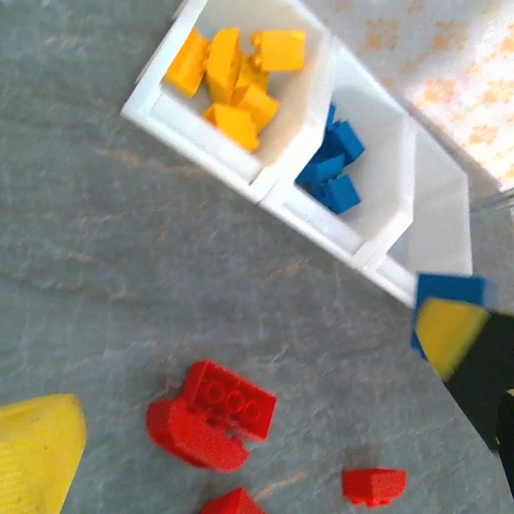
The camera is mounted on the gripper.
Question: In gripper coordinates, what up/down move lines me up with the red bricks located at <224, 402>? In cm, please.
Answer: Move the gripper 13.4 cm down.

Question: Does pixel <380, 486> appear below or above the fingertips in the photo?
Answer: Pixel <380, 486> appears below the fingertips in the photo.

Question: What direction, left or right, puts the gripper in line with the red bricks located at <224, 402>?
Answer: From what I can see, left.

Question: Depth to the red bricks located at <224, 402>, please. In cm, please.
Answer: Estimated at 27.7 cm.

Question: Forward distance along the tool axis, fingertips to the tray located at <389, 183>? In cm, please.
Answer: I'd say 33.3 cm.

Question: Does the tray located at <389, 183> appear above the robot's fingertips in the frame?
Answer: Yes.

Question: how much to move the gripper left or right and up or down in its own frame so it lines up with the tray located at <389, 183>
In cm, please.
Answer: Move the gripper 9.8 cm to the right and 4.1 cm down.

